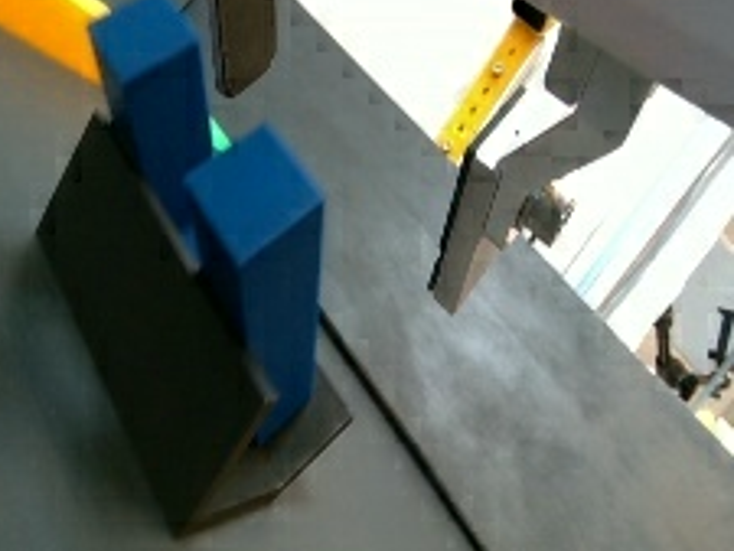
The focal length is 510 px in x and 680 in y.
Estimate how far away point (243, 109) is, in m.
0.513
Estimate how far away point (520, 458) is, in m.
0.361
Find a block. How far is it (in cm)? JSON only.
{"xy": [256, 213], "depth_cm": 14.4}
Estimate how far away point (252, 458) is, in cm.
20.8
